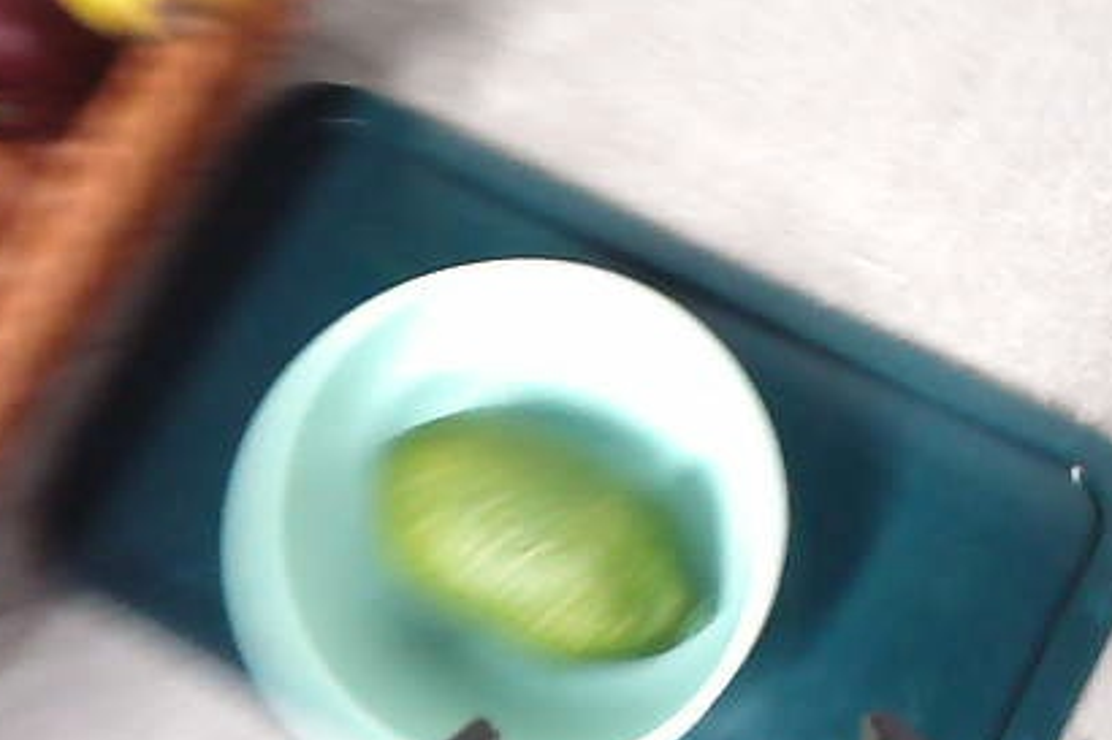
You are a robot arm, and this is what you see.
Query: Determine whether the green avocado is narrower than 7.5 cm.
Result: Yes
Query: What would a ruler say the green avocado is, lengthwise in centimetres?
Result: Approximately 8.0 cm.
